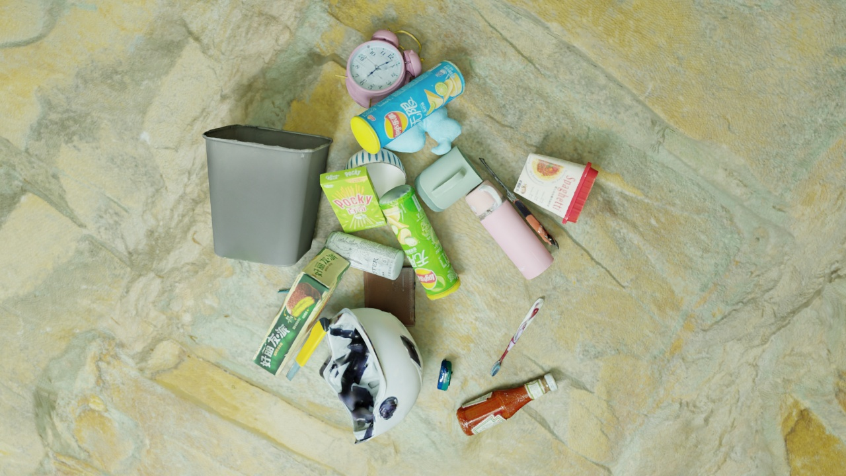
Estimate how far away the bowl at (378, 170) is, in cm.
112.1
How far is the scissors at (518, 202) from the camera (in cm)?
111.2
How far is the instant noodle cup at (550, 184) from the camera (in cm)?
109.7
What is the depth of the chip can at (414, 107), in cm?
105.8
